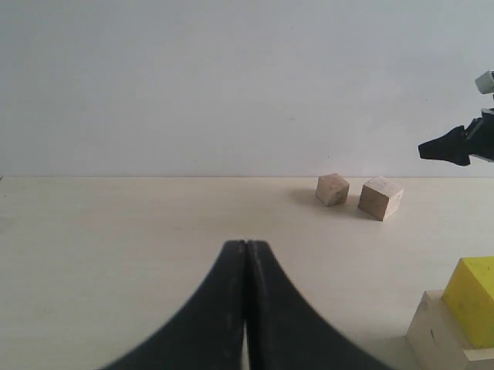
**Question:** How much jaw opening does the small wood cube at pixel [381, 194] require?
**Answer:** 0.072 m.

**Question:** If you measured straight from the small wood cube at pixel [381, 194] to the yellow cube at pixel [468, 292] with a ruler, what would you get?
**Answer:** 0.278 m.

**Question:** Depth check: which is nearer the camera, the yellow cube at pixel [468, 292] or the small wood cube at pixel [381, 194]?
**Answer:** The yellow cube.

